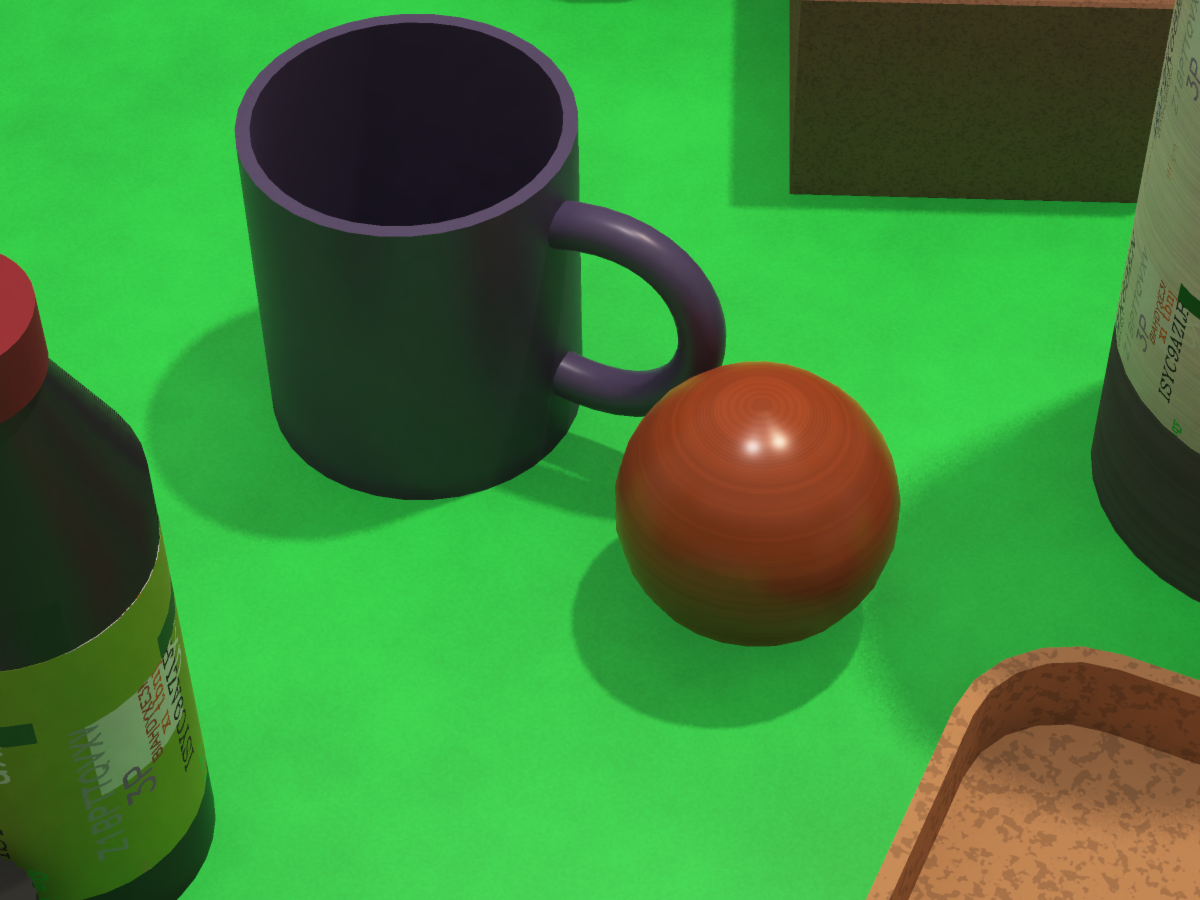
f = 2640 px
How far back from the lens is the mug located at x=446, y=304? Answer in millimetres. 524
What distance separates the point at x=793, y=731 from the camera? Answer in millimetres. 523
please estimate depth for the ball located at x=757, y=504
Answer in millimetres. 498
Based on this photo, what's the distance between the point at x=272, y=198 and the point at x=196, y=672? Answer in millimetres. 97
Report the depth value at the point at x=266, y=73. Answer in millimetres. 544
